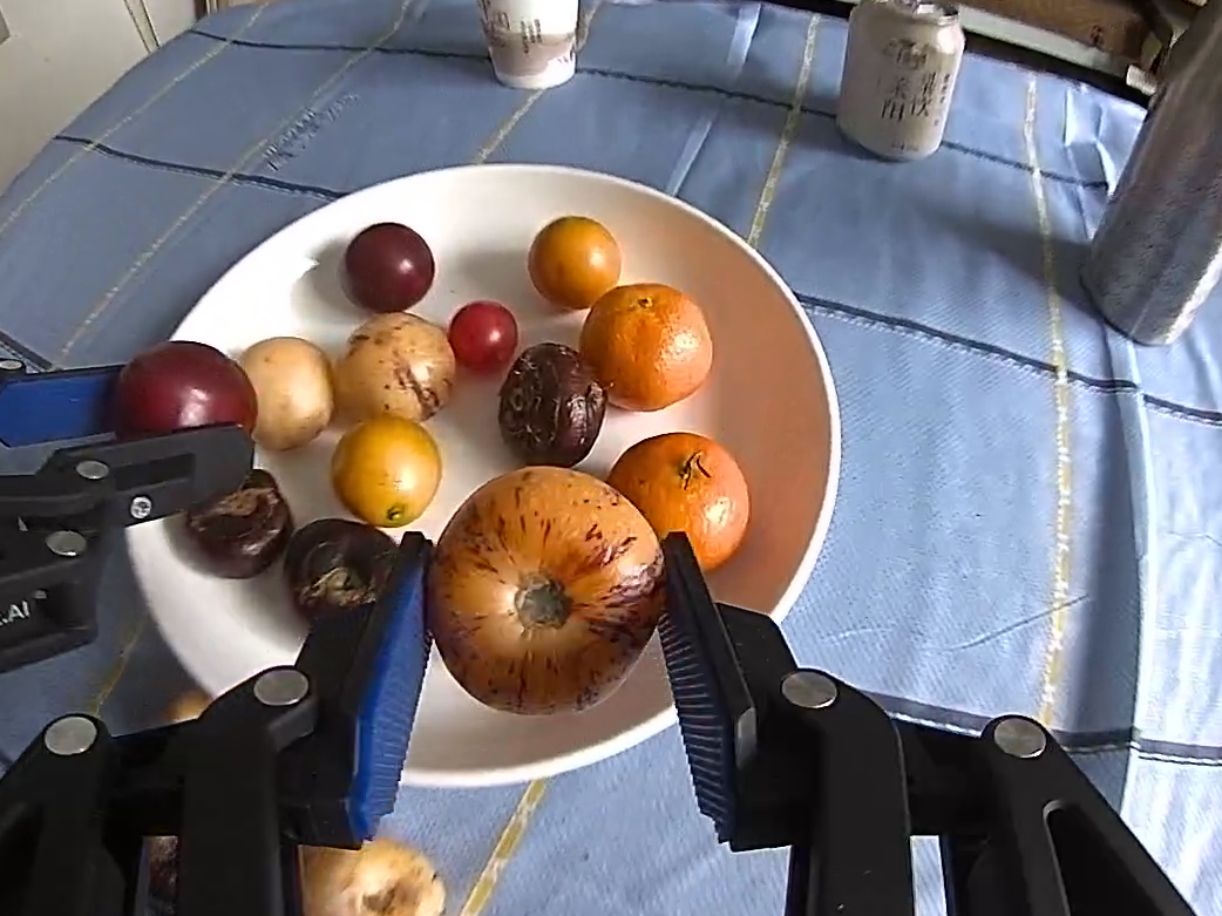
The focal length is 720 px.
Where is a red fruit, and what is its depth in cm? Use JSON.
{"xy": [182, 382], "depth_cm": 15.9}
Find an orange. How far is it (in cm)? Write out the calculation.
Location: (684, 483)
Edges: (642, 440), (740, 543)
Size in the image = √((740 − 642)² + (543 − 440)²) = 142 px
Physical size ≈ 4.3 cm
Distance = focal length × physical size ÷ size in the image = 720 × 4.3 ÷ 142 = 21.8 cm
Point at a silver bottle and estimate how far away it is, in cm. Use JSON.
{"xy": [1146, 298], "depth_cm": 25.9}
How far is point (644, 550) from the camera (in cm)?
11.2
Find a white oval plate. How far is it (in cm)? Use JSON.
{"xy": [768, 404], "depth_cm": 24.6}
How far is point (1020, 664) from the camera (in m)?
0.195
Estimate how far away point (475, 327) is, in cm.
26.9
